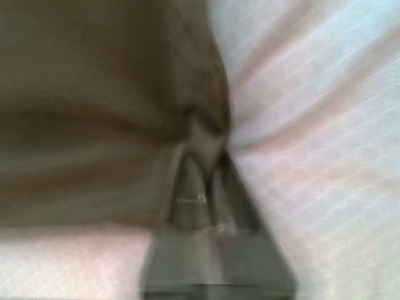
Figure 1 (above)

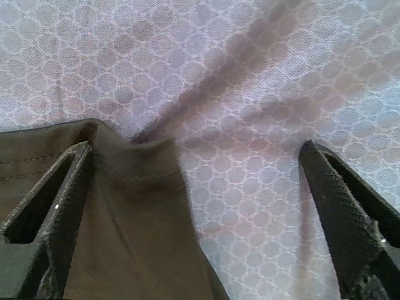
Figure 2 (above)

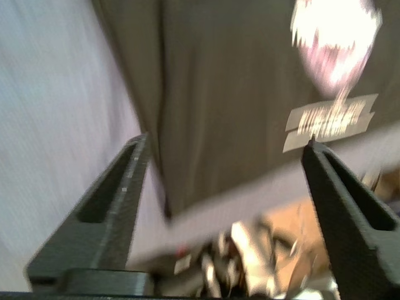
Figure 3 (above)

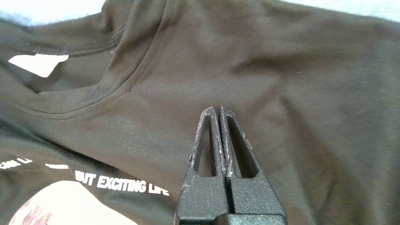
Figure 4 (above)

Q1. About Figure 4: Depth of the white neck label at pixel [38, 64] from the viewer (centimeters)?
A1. 15.8

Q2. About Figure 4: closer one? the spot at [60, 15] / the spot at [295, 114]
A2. spot at [295, 114]

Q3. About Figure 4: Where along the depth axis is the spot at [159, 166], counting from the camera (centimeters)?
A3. 13.7

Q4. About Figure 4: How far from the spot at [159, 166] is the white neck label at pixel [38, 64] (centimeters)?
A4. 12.7

